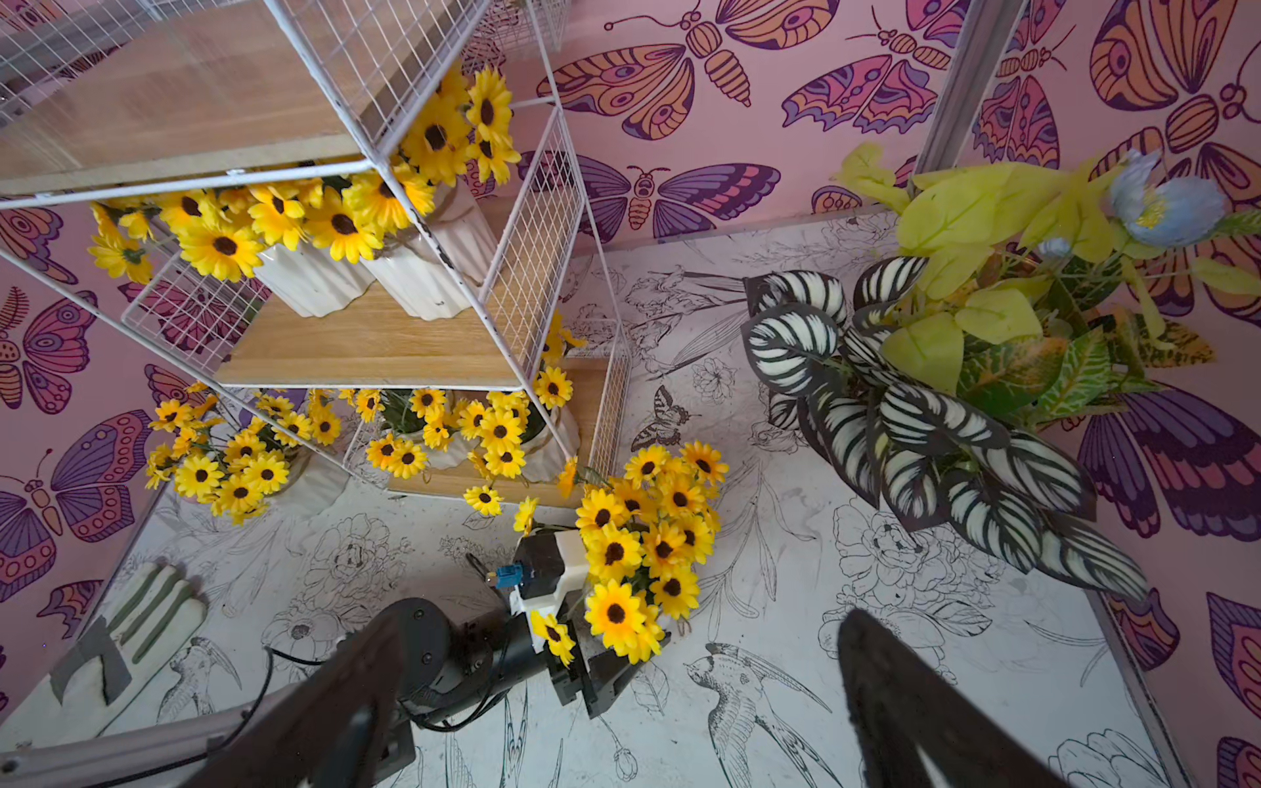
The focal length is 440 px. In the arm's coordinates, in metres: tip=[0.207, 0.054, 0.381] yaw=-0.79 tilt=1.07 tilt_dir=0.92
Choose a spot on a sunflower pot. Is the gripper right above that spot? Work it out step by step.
Sunflower pot: pixel (641, 539)
Spot straight below the gripper: (724, 691)
Gap right in the picture ≈ -0.039 m
Gap up in the picture ≈ 0.083 m
Picture right, in the arm's axes = (cos(yaw), sin(yaw)) = (cos(-0.79), sin(-0.79)) = (0.704, -0.710)
Picture up, in the arm's axes = (-sin(yaw), cos(yaw)) = (0.710, 0.704)
Move = gap right × picture right + gap up × picture up = -0.039 × (0.704, -0.710) + 0.083 × (0.710, 0.704) = (0.031, 0.086) m
Goal = tip + move = (0.207, 0.054) + (0.031, 0.086) = (0.238, 0.140) m
Length of the move = √(0.031² + 0.086²) = 0.091 m
Lined up (within 0.02 m)? 0.091 ≥ 0.02, so no
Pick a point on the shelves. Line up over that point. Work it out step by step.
Shelves: pixel (369, 340)
Spot straight below the gripper: (724, 691)
Gap right in the picture ≈ -0.234 m
Gap up in the picture ≈ 0.212 m
Picture right, in the arm's axes = (cos(yaw), sin(yaw)) = (cos(-0.79), sin(-0.79)) = (0.704, -0.710)
Picture up, in the arm's axes = (-sin(yaw), cos(yaw)) = (0.710, 0.704)
Move = gap right × picture right + gap up × picture up = -0.234 × (0.704, -0.710) + 0.212 × (0.710, 0.704) = (-0.014, 0.315) m
Goal = tip + move = (0.207, 0.054) + (-0.014, 0.315) = (0.193, 0.369) m
Length of the move = √((-0.014)² + 0.315²) = 0.315 m
Lined up before the move (within 0.02 m)? 0.315 ≥ 0.02, so no
